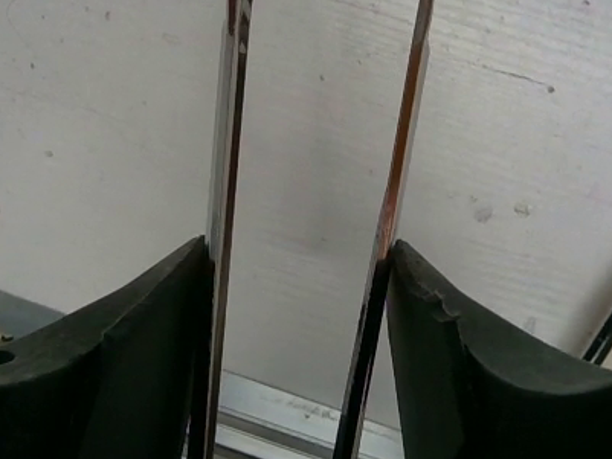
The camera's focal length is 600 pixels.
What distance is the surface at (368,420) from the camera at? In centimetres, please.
26.4 cm
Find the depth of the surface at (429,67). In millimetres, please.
233 mm
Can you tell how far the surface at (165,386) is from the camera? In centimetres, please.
10.7 cm
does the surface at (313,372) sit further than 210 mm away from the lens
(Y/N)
Y
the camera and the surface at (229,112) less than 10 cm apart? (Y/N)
N
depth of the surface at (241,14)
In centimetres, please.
24.1 cm
